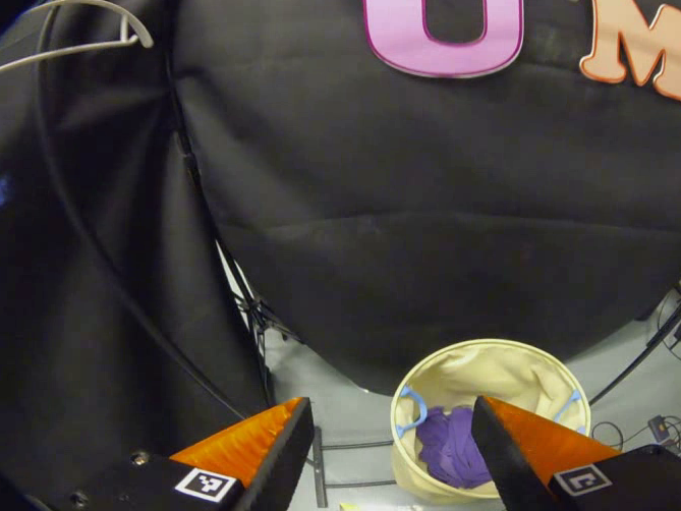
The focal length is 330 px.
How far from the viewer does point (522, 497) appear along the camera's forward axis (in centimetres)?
6.3

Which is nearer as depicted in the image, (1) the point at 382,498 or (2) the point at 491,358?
(2) the point at 491,358

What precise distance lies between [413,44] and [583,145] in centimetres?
36.4

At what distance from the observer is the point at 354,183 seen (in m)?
0.567

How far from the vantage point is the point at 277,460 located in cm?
9.1

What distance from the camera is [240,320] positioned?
0.748 meters

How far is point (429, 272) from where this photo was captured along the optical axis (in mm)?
674

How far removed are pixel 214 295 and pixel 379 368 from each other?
0.569 metres

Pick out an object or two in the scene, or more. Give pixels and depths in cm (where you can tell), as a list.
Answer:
- pale floor (349, 421): 94.4 cm
- cream laundry hamper (451, 371)
- purple clothes (451, 448)

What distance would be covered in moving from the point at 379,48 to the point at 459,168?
10.90 inches

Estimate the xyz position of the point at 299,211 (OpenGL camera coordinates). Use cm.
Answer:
(-7.8, 9.5, -60.8)

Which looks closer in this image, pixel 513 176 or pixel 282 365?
pixel 513 176

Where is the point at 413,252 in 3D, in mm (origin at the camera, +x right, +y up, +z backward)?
(147, 6, -642)

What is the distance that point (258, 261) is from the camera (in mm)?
686

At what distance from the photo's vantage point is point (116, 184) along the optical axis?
437mm

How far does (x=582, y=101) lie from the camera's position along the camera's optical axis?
1.263 ft

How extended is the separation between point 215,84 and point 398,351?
2.822ft

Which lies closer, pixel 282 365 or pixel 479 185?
pixel 479 185
